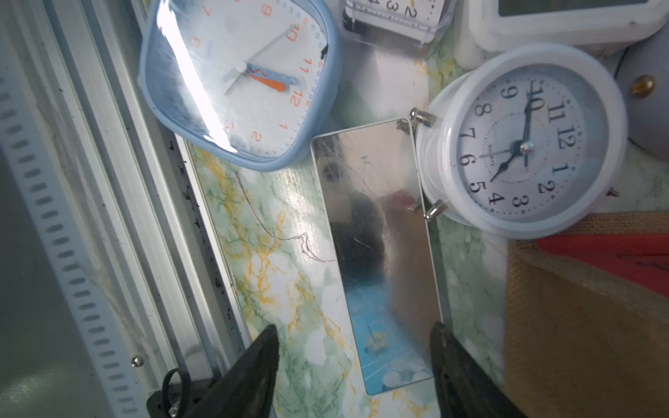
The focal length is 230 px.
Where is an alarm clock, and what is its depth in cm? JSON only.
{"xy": [521, 148], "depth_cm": 11.2}
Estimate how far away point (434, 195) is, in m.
0.14
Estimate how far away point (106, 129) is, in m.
0.17
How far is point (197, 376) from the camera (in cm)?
19.6
